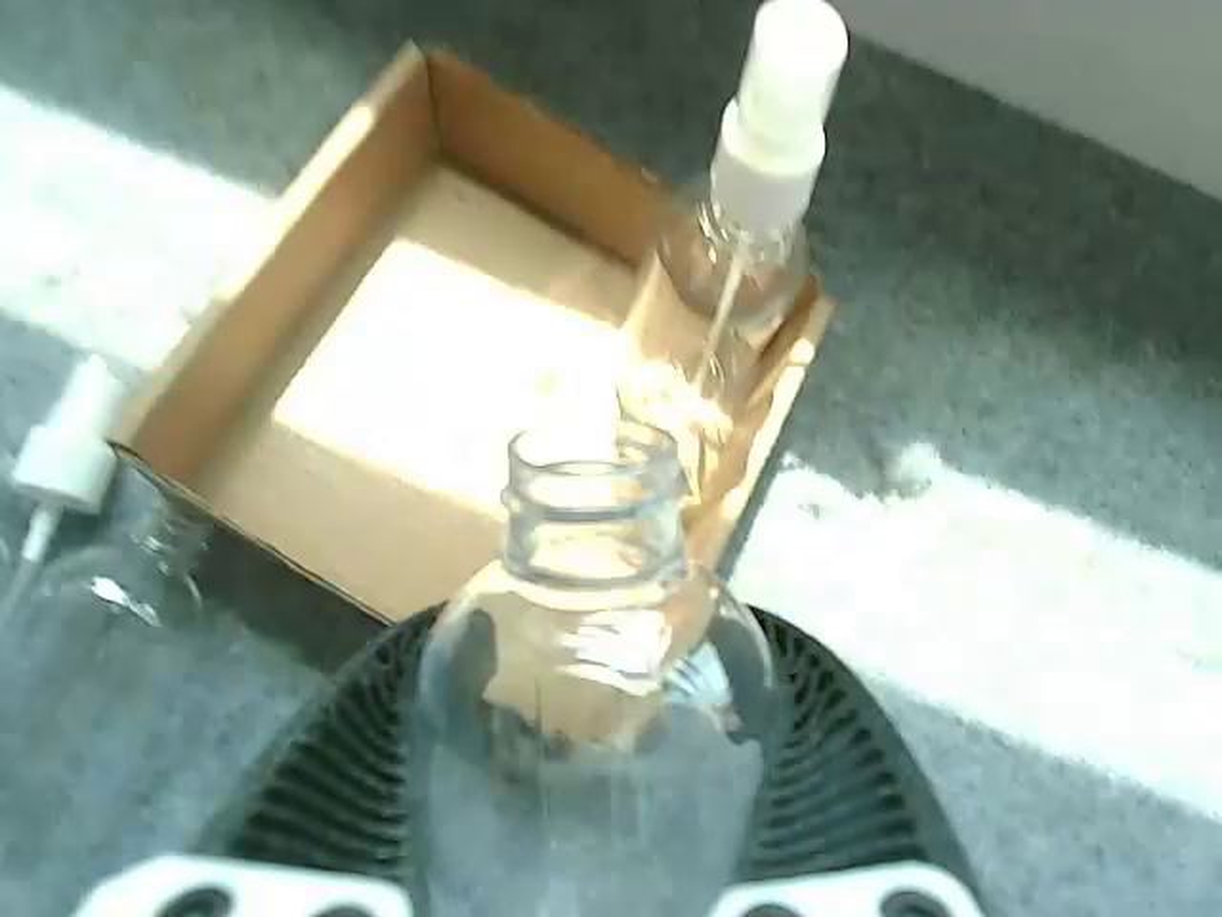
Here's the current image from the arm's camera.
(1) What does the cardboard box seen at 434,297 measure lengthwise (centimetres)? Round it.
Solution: Estimated 16cm.
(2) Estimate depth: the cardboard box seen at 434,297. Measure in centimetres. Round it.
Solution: That's 29cm.
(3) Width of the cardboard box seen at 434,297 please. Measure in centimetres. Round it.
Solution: Around 10cm, I'd say.
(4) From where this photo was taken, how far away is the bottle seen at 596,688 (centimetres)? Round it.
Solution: Somewhere near 9cm.
